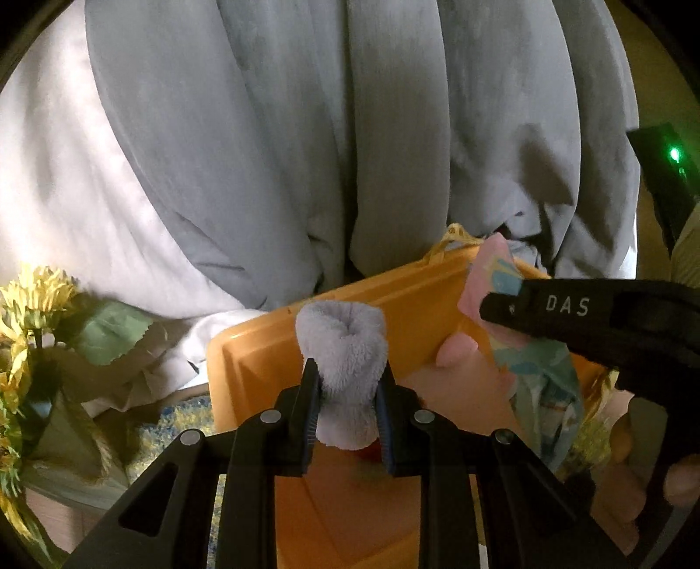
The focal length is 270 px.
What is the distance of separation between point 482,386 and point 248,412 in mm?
247

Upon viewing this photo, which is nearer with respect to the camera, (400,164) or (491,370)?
(400,164)

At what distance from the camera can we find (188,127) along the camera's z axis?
14.9 cm

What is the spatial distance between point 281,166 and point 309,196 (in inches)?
1.64

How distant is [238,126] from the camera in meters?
0.162

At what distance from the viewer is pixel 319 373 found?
4.18 inches

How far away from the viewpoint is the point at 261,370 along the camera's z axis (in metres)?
0.199

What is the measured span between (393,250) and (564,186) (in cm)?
26.1

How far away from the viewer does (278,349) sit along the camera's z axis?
19.9 centimetres

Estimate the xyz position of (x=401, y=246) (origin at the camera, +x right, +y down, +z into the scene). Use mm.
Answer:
(61, -56, 290)

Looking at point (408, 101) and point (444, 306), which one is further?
point (444, 306)

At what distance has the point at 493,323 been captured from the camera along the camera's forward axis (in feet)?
0.473

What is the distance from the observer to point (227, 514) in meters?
0.039

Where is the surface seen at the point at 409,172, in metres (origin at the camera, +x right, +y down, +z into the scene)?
(0.060, -0.119, 0.233)

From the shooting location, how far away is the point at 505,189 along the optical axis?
30.2cm

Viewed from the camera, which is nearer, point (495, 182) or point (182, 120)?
point (182, 120)

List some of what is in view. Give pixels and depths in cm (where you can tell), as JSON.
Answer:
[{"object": "yellow-blue shaggy rug", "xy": [184, 420], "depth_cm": 24.5}, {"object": "fluffy lavender-grey sock", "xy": [344, 346], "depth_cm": 10.8}, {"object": "white sheet", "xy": [53, 175]}, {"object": "cloth", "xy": [543, 381]}, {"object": "grey duvet", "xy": [306, 131], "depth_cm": 19.8}, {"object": "orange plastic bin", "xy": [271, 346], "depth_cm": 19.5}]

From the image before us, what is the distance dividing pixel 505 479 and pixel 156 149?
28.3cm
